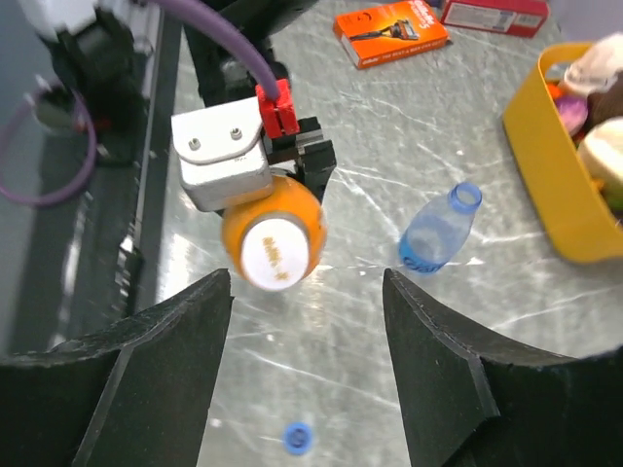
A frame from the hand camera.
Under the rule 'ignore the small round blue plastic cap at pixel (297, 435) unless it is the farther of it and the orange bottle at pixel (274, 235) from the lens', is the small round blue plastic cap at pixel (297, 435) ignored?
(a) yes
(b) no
(b)

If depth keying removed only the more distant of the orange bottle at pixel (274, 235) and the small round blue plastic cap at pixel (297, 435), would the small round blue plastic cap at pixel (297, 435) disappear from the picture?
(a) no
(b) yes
(b)

